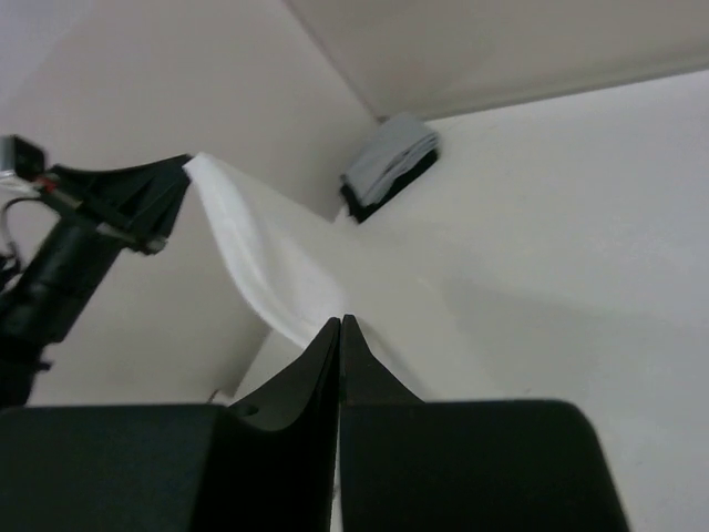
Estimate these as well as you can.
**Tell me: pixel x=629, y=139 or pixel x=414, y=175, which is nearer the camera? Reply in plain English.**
In this photo, of pixel x=629, y=139 and pixel x=414, y=175, the one closer to the camera is pixel x=629, y=139.

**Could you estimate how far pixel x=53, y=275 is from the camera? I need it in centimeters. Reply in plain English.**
Looking through the camera, pixel x=53, y=275 is about 36.2 cm away.

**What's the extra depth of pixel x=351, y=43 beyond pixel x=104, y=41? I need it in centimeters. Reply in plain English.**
Pixel x=351, y=43 is farther from the camera than pixel x=104, y=41 by 20.6 cm.

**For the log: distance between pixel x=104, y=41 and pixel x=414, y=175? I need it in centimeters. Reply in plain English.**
The distance of pixel x=104, y=41 from pixel x=414, y=175 is about 56.2 cm.

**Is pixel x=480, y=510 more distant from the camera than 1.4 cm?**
yes

